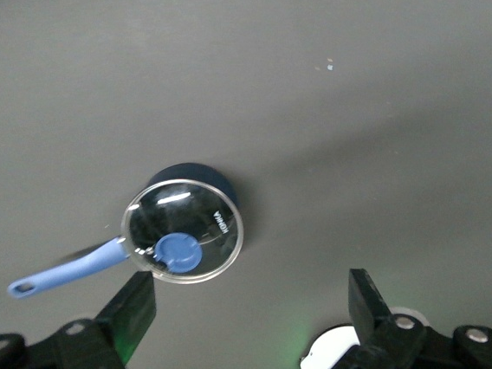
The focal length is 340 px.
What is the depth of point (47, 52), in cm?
46.2
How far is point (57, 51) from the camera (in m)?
0.462
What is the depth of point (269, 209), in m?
0.572
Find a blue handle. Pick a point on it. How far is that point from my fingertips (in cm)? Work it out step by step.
Where the fingertips would meet: at (252, 291), depth ≈ 16.4 cm
Blue handle: at (110, 254), depth ≈ 50.4 cm
Forward = object depth - fingertip depth = 50.4 - 16.4 = 34.0 cm
Right of the fingertips ≈ -23.7 cm
Down from the fingertips ≈ 7.3 cm
Total distance = √(forward² + right² + down²) = √(34.0² + (-23.7)² + 7.3²) = 42.1 cm
